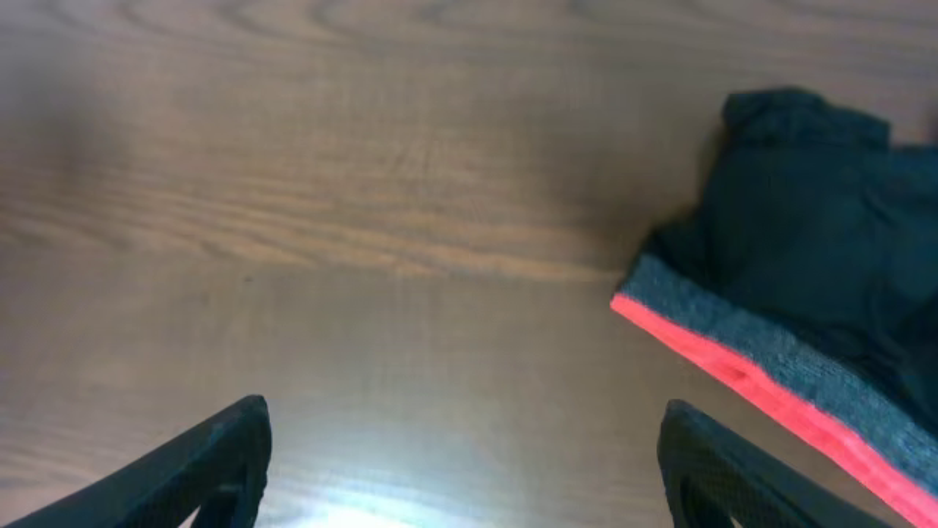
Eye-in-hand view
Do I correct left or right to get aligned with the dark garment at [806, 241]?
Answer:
right
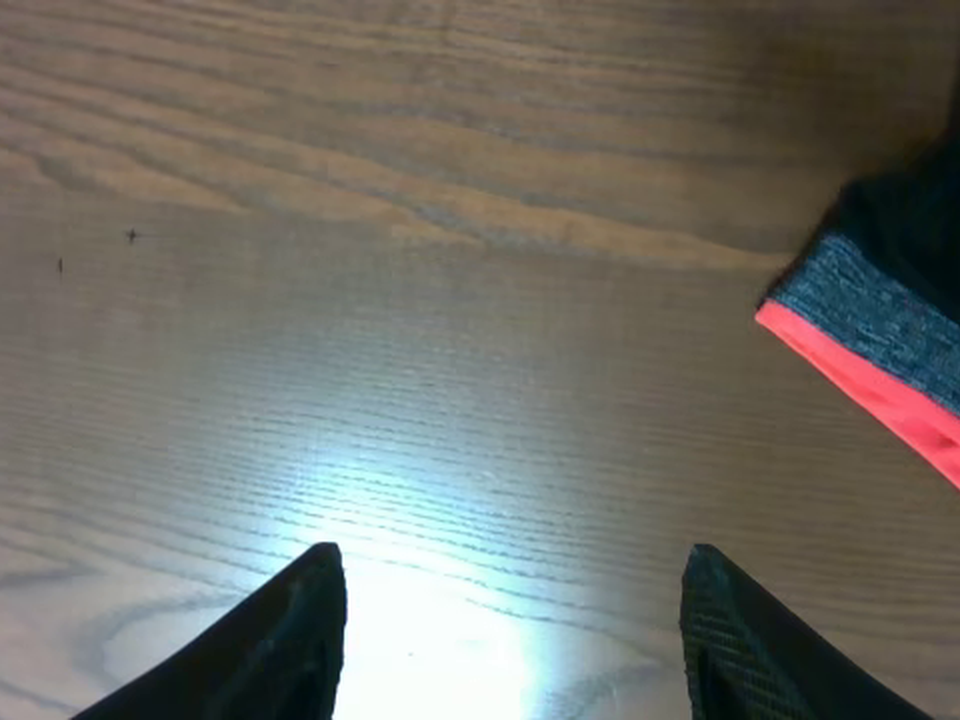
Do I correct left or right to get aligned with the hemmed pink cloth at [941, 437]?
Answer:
right
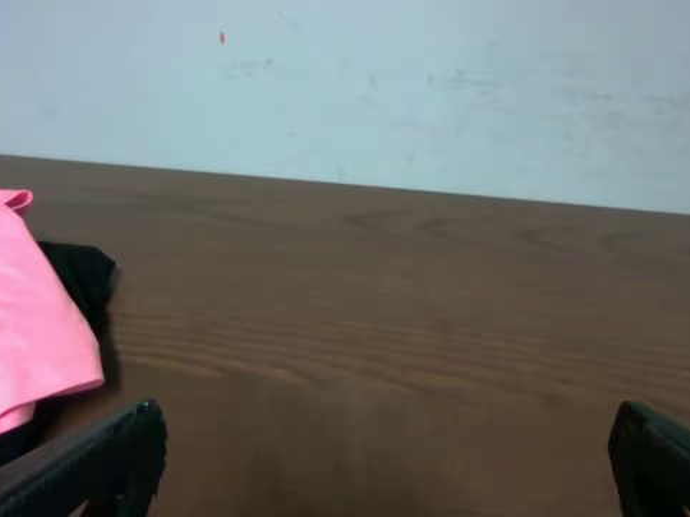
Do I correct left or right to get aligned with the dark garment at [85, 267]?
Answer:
left
